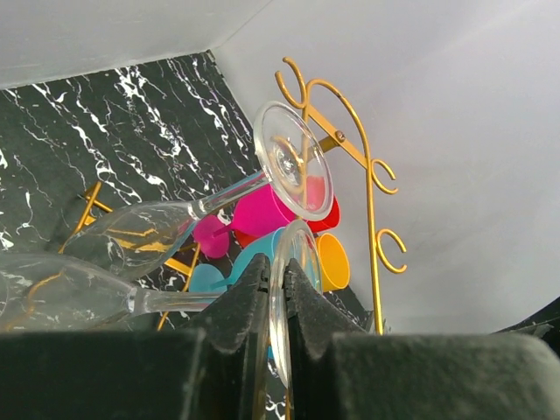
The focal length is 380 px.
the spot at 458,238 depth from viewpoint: 31 in.
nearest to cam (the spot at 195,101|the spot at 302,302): The spot at 302,302.
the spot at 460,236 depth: 31 in.
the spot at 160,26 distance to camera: 22 in.
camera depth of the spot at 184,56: 28 in.
